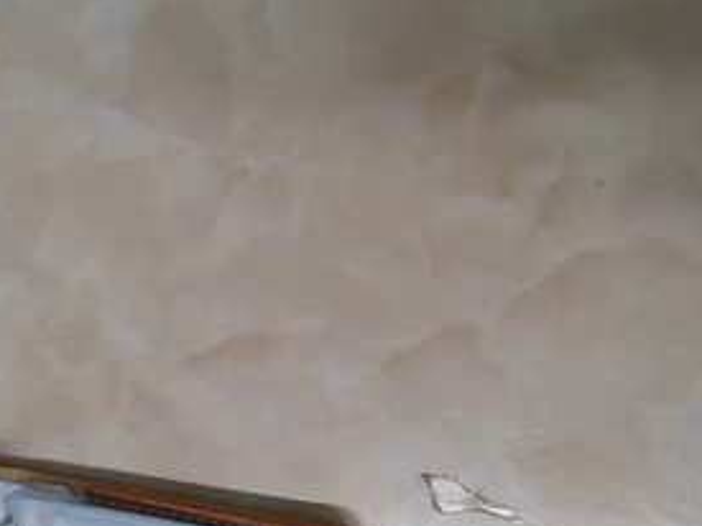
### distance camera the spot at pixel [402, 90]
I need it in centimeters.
approx. 16.6 centimeters

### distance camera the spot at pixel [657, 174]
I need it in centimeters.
approx. 15.3 centimeters

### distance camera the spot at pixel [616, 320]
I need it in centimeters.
approx. 15.9 centimeters

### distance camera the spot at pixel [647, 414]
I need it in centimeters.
approx. 16.0 centimeters

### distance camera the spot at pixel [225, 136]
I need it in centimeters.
approx. 17.9 centimeters

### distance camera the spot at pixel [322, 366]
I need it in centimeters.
approx. 18.0 centimeters

